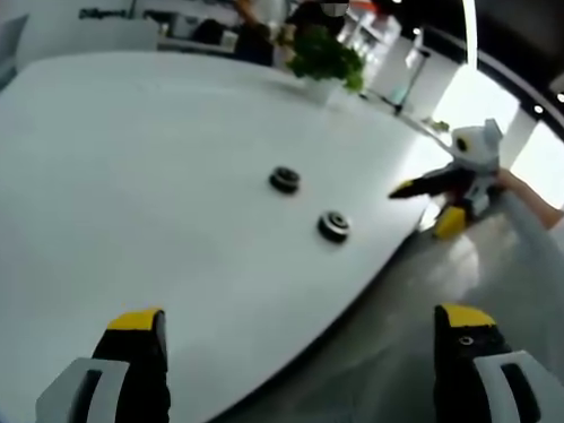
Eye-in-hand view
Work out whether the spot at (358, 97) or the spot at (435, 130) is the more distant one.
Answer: Of the spot at (358, 97) and the spot at (435, 130), the camera is farther from the spot at (435, 130).
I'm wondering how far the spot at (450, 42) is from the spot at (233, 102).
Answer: The vector from the spot at (233, 102) to the spot at (450, 42) has a length of 5.583 m.
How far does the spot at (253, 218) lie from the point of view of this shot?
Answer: The spot at (253, 218) sits 0.269 m from the camera.
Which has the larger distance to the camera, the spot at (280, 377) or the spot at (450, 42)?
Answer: Out of the spot at (280, 377) and the spot at (450, 42), the one further from the camera is the spot at (450, 42).
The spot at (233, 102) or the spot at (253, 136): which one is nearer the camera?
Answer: In this photo, of the spot at (233, 102) and the spot at (253, 136), the one closer to the camera is the spot at (253, 136).
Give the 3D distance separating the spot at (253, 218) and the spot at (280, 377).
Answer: The distance separating the spot at (253, 218) and the spot at (280, 377) is roughly 0.168 m.
